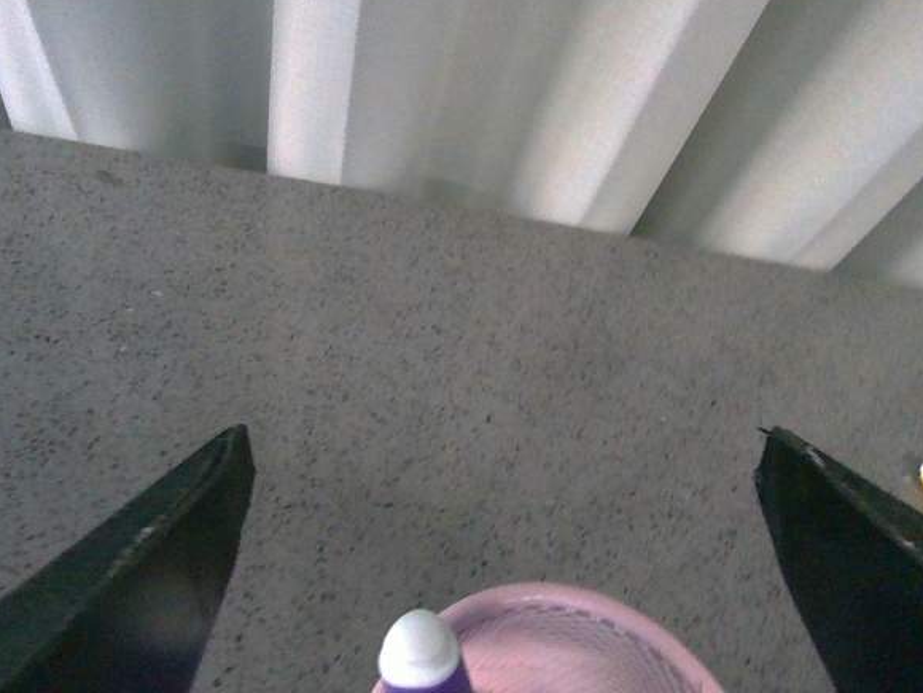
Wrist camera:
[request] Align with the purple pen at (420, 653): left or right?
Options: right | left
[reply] left
